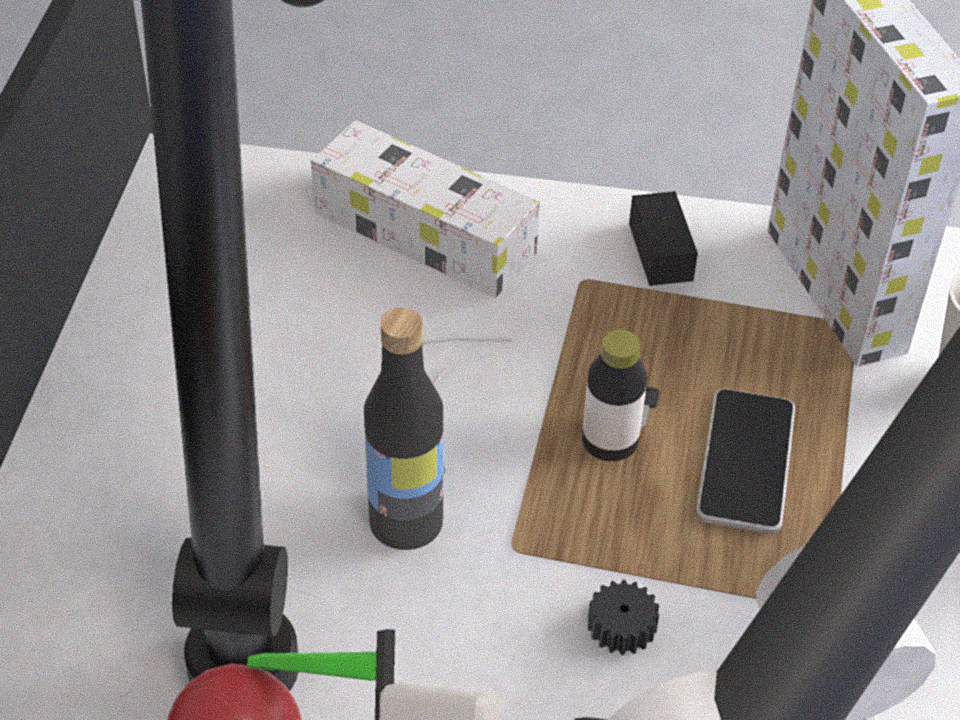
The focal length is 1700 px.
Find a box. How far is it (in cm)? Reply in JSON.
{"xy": [425, 208], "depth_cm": 152.5}
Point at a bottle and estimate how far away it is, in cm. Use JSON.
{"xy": [614, 398], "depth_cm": 135.7}
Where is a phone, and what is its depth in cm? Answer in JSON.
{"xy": [746, 461], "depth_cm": 140.7}
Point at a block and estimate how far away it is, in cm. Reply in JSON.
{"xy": [663, 238], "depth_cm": 154.6}
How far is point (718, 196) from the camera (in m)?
2.560
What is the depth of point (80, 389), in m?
1.461
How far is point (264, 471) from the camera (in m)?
1.404
